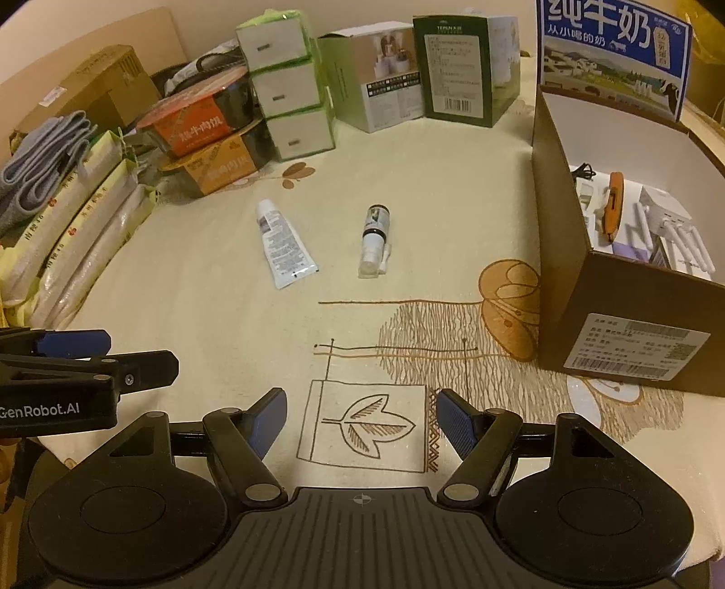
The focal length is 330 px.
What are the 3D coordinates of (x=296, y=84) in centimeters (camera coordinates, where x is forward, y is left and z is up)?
(41.3, 9.6, 34.0)

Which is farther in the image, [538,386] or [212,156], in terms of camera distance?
[212,156]

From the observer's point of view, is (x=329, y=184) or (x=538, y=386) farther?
(x=329, y=184)

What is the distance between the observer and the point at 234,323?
0.313 metres

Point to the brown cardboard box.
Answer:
(561, 254)

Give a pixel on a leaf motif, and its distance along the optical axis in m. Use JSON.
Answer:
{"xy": [369, 424], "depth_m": 0.230}

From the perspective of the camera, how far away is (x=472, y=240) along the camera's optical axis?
324 mm

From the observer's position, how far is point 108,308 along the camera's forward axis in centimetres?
37.8

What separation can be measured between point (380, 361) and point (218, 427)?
186 millimetres

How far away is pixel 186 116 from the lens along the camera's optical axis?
0.386 metres

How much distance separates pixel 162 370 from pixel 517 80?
79.7 cm

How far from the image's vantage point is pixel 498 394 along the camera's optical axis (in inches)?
8.83

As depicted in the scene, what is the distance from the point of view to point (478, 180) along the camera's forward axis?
39.0 cm

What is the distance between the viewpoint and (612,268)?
0.451 feet

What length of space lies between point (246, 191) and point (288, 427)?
1.255 ft

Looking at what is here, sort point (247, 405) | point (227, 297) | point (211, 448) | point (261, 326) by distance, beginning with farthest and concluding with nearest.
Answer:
point (227, 297), point (261, 326), point (247, 405), point (211, 448)

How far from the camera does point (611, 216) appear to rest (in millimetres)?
278

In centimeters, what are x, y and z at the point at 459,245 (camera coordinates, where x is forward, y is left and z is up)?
(32.3, -9.7, 6.8)

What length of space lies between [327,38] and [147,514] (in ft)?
2.100
